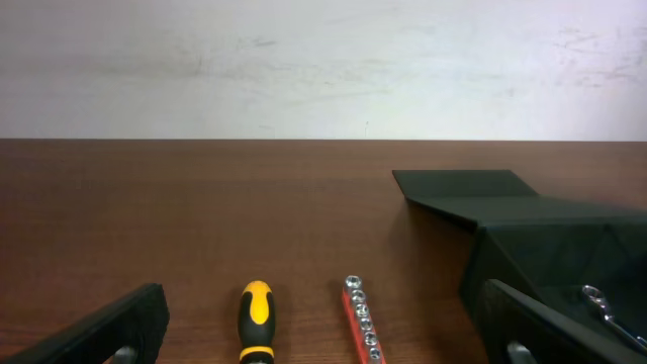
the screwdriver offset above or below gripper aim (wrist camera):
down 130 millimeters
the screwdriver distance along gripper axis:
109 millimeters
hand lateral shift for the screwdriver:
left 51 millimeters
